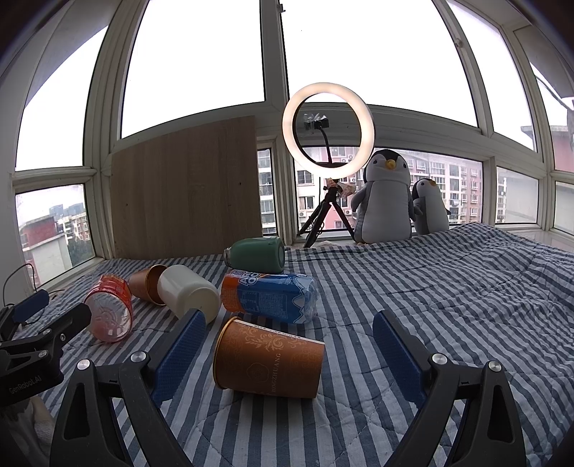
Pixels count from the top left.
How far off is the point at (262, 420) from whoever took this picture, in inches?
Around 5.7 in.

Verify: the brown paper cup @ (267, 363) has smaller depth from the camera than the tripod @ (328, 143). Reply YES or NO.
YES.

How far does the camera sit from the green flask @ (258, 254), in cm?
Around 44.1 cm.

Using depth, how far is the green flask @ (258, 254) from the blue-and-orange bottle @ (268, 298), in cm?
Around 18.3 cm.

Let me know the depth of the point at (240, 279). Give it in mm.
Around 297 mm.

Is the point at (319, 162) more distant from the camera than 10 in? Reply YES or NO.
YES.

